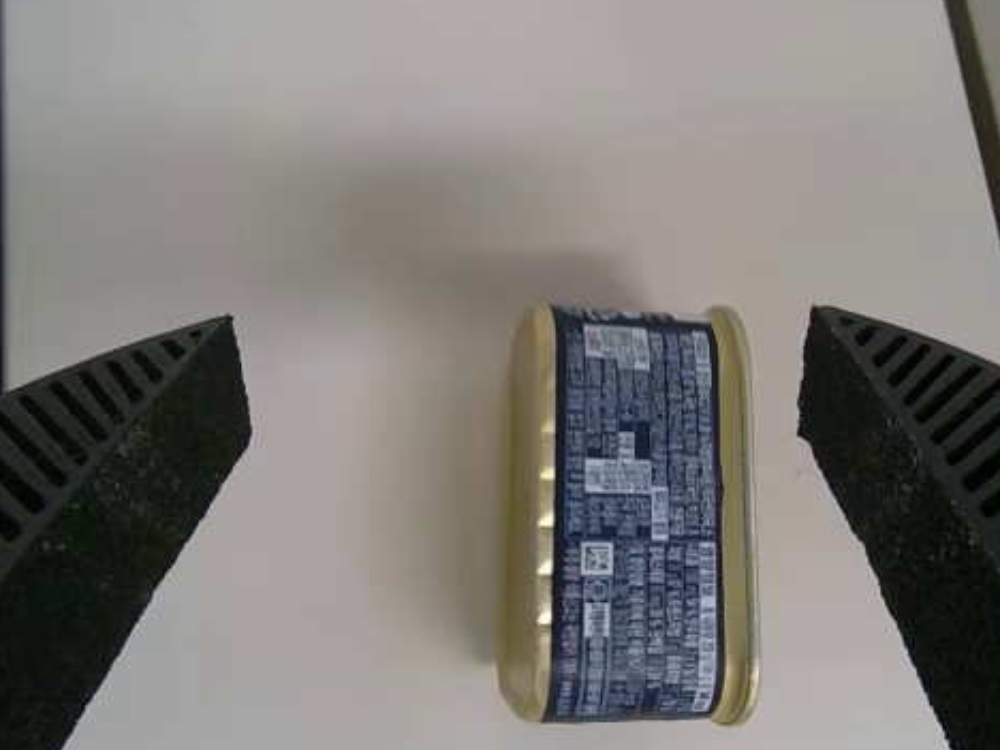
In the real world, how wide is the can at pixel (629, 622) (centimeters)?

6 centimeters or so.

